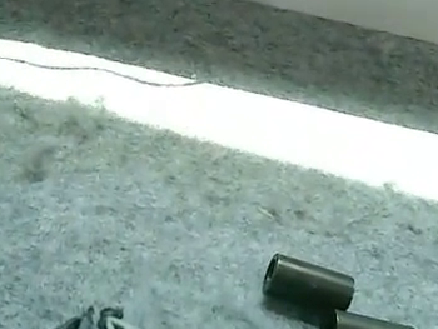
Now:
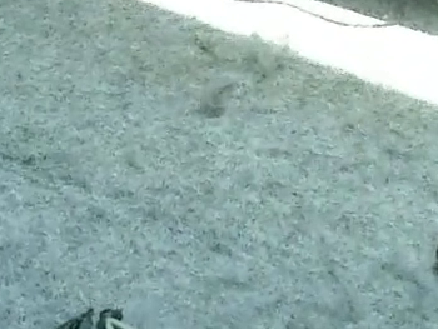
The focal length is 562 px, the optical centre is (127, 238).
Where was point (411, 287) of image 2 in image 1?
[242, 326]
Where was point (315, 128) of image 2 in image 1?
[138, 182]
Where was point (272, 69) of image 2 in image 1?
[92, 130]
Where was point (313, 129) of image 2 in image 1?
[136, 183]
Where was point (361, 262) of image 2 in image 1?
[192, 308]
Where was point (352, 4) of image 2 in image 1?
[163, 66]
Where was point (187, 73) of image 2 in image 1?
[6, 140]
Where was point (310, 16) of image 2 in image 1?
[126, 80]
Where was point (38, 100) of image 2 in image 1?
out of view
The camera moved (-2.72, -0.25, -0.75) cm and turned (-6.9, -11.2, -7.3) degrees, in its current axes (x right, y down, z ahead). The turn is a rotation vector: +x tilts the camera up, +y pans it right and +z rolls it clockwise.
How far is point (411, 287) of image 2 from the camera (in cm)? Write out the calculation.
Same point in image 1: (242, 326)
Lens distortion: small
Corrected for the turn = (242, 326) rotated by (6.9, 11.2, 7.3) degrees = (352, 282)
Disparity in x = 352 − 411 = -59 px
Pixels from centre = 352 − 127 = 225 px
Depth = (focal length × move right − pixels from centre × move ahead) ÷ disparity = (562 × (-2.72) − 225 × (-0.75)) ÷ (-59) = (-1528.64 − (-168.75)) ÷ (-59) = -1359.89 ÷ (-59) = 23.0 cm
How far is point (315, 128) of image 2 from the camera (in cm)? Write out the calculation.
Same point in image 1: (138, 182)
Lens distortion: small
Corrected for the turn = (138, 182) rotated by (6.9, 11.2, 7.3) degrees = (263, 119)
Disparity in x = 263 − 315 = -52 px
Pixels from centre = 263 − 127 = 136 px
Depth = (focal length × move right − pixels from centre × move ahead) ÷ disparity = (562 × (-2.72) − 136 × (-0.75)) ÷ (-52) = (-1528.64 − (-102)) ÷ (-52) = -1426.64 ÷ (-52) = 27.4 cm
